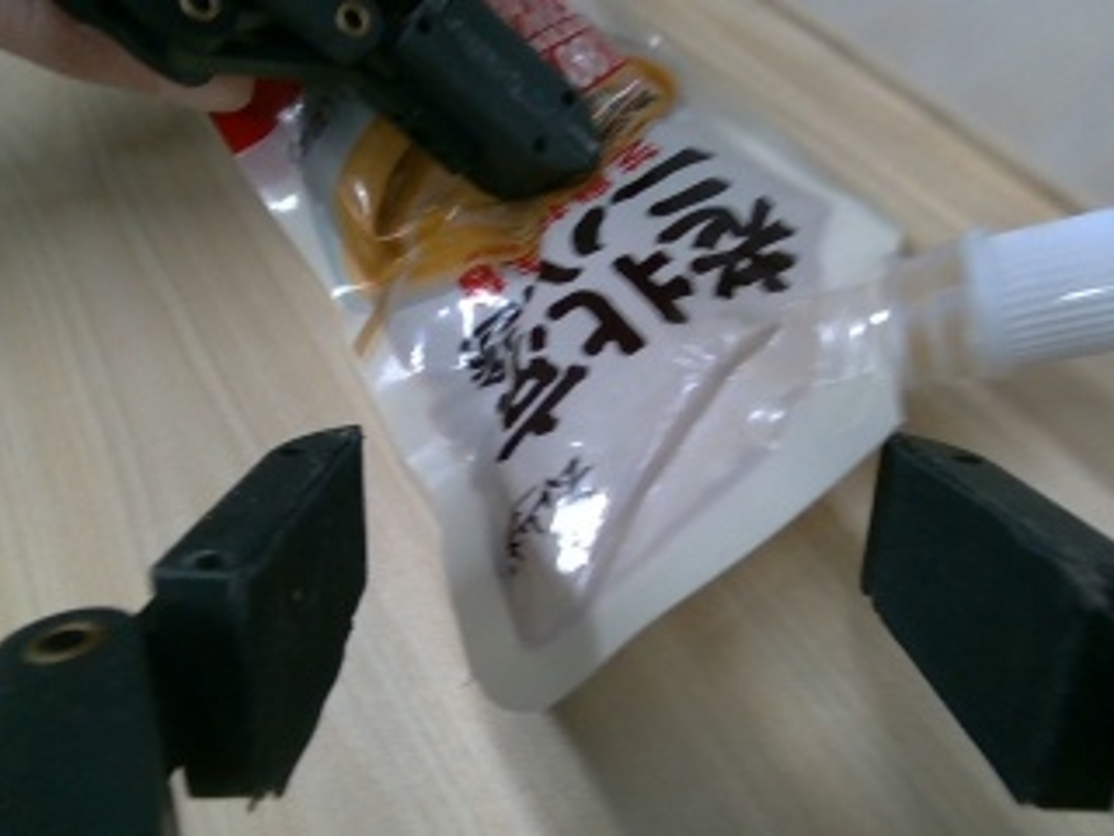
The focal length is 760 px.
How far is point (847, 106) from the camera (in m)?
0.144
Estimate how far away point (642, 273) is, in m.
0.118
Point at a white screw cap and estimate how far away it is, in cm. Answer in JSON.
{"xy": [1056, 273], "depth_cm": 9.5}
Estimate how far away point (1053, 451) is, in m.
0.111
